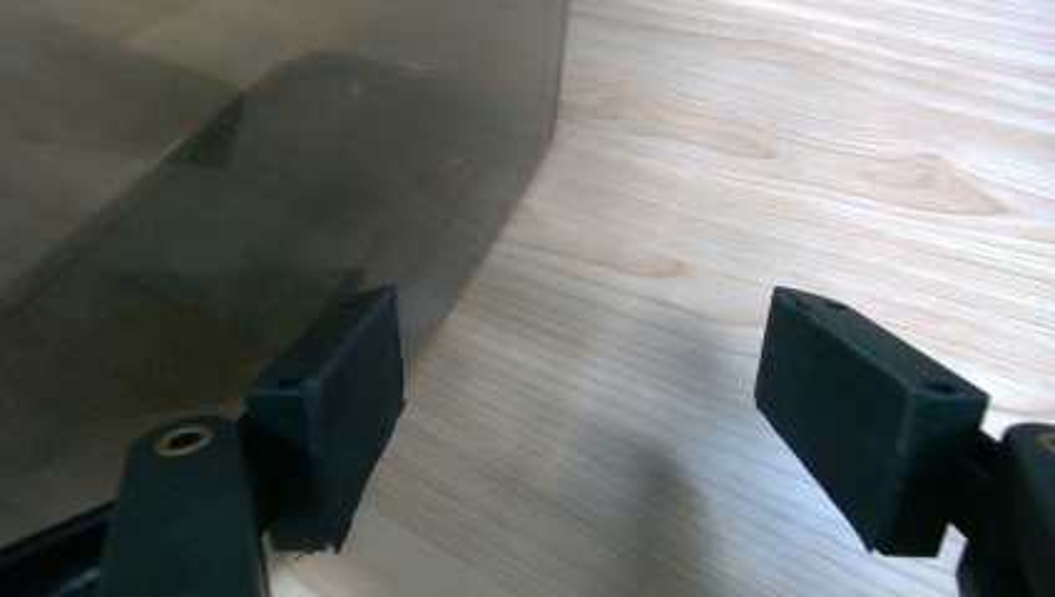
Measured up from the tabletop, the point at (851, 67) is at 0cm.
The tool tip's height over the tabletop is 3cm.
